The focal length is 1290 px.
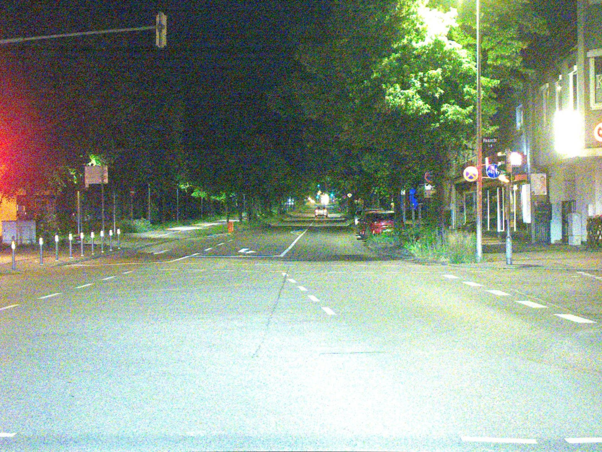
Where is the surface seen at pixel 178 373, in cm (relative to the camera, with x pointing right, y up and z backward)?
(-112, -135, -1183)

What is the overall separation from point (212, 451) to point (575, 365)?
5984 millimetres

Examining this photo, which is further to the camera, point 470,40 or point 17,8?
point 17,8

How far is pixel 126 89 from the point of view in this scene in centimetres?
6079

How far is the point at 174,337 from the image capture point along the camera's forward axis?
50.3 ft

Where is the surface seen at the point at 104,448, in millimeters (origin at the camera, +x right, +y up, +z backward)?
(-1245, -1398, -8146)

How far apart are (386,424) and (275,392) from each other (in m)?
1.72

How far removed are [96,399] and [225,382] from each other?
1346mm

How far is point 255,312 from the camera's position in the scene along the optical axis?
19265 mm

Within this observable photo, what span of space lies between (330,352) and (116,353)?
225 centimetres

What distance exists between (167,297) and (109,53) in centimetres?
3933

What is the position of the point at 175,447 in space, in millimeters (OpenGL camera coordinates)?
(-797, -1398, -8205)

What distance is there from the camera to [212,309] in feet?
65.2

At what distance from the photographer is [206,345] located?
14.3 meters

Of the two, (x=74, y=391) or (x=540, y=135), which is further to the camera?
(x=540, y=135)

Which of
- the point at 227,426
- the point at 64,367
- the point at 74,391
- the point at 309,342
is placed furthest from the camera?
the point at 309,342

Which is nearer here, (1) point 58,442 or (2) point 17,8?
(1) point 58,442

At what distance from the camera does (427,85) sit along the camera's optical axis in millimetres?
38823

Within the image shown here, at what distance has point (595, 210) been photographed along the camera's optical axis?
1880 inches

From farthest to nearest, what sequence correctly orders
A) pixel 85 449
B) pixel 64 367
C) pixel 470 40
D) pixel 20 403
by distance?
pixel 470 40, pixel 64 367, pixel 20 403, pixel 85 449

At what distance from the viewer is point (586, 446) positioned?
849 centimetres

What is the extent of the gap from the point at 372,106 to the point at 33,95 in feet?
71.3

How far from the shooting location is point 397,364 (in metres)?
12.7
